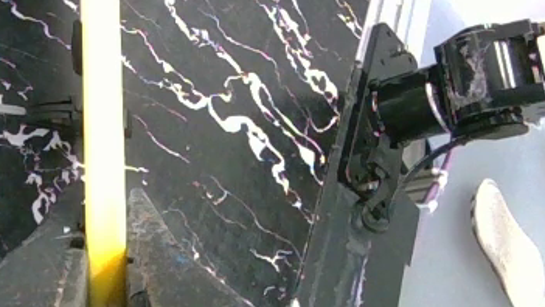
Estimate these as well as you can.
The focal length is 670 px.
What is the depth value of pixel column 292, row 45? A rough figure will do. 23 inches
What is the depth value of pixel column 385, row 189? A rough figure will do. 25 inches
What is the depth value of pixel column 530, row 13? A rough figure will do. 35 inches
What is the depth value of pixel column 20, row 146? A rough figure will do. 14 inches
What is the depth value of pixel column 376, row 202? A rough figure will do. 24 inches
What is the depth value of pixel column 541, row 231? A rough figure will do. 35 inches
